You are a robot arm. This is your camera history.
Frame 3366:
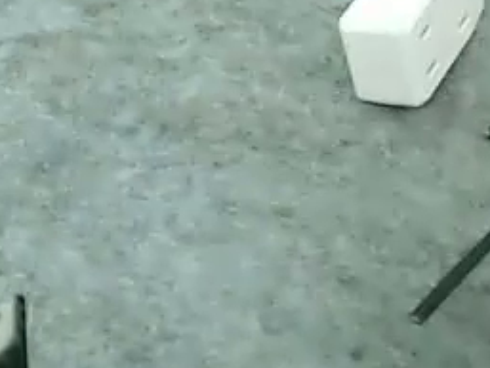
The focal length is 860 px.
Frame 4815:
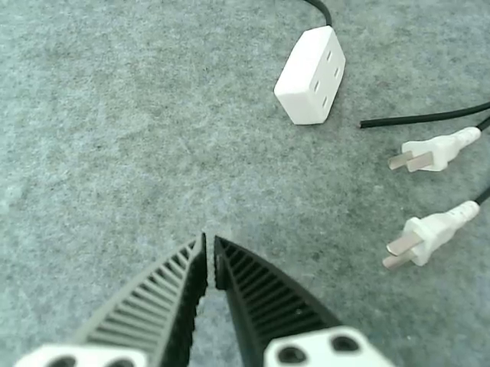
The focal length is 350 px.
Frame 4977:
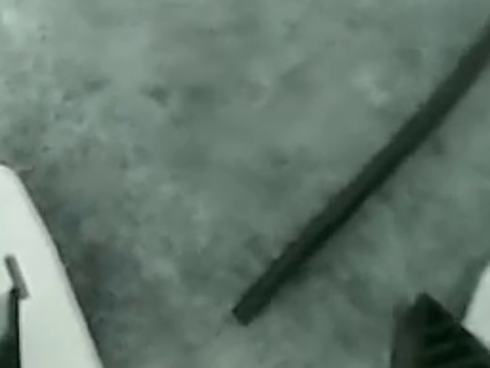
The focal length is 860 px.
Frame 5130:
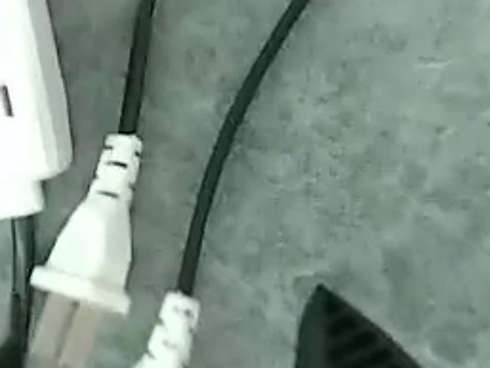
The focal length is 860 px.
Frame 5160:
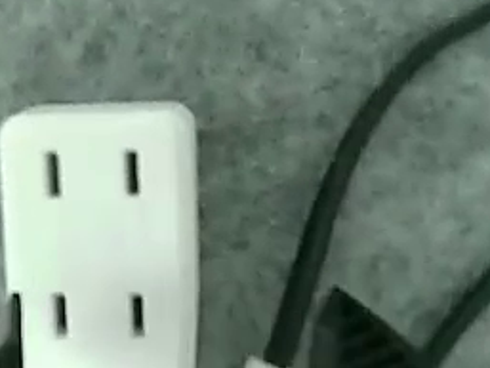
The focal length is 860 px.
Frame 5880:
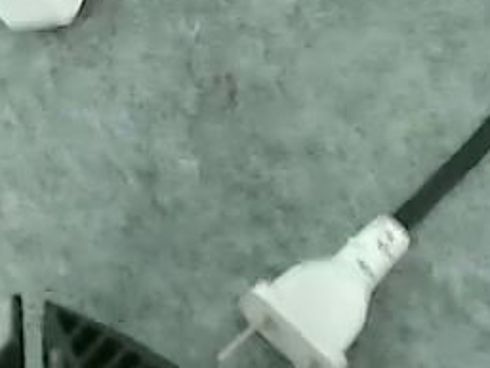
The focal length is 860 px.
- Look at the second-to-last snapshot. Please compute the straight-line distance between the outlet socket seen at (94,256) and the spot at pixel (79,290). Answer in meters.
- Approx. 0.006 metres
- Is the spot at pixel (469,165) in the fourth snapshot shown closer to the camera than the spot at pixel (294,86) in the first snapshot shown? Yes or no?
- Yes
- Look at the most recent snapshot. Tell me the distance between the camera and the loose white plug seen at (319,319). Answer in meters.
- Approx. 0.170 metres
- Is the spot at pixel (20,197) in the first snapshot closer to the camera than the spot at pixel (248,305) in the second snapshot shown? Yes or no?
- No
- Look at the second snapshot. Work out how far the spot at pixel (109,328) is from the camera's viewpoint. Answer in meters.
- Approx. 0.086 metres
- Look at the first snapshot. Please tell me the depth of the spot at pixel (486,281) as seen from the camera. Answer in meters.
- Approx. 0.212 metres
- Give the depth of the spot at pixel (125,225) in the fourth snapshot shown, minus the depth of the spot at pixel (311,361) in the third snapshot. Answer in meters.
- 0.041 metres
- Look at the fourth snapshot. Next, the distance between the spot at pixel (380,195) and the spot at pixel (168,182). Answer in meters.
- Approx. 0.044 metres
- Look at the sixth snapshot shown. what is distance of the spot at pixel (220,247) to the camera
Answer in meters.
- Approx. 0.183 metres
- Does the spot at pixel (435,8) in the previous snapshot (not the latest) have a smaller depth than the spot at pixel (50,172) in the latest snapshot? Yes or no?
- Yes
